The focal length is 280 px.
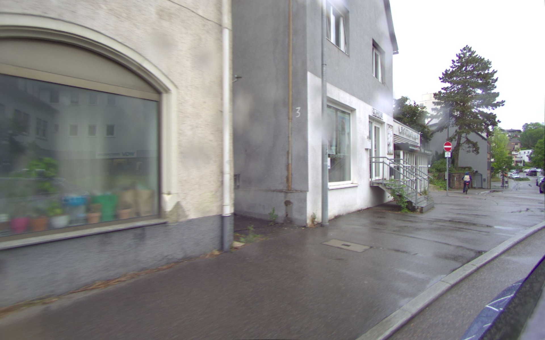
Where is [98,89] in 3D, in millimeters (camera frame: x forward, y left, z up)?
(3486, 2113, 923)

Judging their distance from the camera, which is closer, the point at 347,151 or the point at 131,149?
the point at 131,149

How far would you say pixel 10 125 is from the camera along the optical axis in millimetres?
2997

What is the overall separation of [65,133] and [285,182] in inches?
185

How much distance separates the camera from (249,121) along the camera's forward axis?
25.3 feet

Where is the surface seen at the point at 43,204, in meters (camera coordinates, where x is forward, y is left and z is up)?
(3.25, 2.61, -0.43)

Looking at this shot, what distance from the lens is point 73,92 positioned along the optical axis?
3671 mm

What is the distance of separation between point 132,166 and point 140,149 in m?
0.35

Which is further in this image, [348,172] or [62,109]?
[348,172]

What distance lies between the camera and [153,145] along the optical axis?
428 centimetres

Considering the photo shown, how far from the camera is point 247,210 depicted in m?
7.65

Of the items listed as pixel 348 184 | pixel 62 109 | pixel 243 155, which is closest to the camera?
pixel 62 109

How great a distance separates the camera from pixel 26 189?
309cm

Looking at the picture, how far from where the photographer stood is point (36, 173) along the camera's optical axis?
3333mm

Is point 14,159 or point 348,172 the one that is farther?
point 348,172

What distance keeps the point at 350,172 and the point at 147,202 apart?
22.6 feet

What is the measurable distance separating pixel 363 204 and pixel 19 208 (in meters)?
8.80

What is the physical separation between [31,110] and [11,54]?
61 centimetres

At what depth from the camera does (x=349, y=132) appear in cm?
937

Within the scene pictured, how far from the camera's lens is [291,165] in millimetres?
6960

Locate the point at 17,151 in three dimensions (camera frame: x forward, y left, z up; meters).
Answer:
(3.11, 2.77, 0.17)

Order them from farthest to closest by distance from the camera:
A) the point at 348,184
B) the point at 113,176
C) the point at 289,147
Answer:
the point at 348,184 → the point at 289,147 → the point at 113,176

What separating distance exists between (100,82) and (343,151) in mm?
6976
